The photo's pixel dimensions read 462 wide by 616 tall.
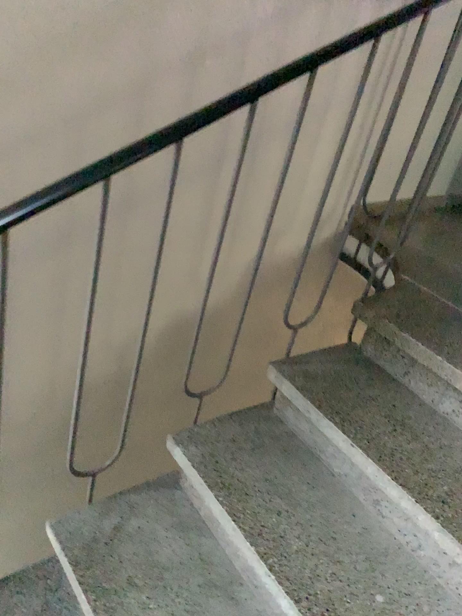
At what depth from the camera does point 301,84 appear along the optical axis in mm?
1635

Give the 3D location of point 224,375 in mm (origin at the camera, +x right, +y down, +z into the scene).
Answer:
(-19, 221, 1520)

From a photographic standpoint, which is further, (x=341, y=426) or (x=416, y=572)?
(x=341, y=426)

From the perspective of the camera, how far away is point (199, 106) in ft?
4.65

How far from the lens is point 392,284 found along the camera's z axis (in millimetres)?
1979

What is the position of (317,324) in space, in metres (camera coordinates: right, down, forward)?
(0.45, 0.12, 2.64)

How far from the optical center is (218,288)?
6.41 ft

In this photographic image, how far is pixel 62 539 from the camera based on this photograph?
1228mm

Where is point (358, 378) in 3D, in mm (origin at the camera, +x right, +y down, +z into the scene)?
(380, 227, 1509)

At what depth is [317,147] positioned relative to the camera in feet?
6.11

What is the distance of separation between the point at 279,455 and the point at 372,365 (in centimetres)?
44

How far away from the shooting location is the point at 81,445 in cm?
174

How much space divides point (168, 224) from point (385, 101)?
115 cm

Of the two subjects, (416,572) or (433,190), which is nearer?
(416,572)

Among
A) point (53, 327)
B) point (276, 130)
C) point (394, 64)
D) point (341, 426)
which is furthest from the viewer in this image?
point (394, 64)

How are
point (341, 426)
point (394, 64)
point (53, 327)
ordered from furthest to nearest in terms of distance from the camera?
1. point (394, 64)
2. point (53, 327)
3. point (341, 426)

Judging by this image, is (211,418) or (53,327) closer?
(53,327)

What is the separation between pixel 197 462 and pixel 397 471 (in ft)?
1.62

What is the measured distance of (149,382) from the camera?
6.26 ft

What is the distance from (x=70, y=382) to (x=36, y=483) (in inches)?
14.8

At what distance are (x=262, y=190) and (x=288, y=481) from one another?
3.33ft

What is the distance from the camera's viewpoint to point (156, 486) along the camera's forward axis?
1.42 meters

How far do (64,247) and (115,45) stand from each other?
51cm
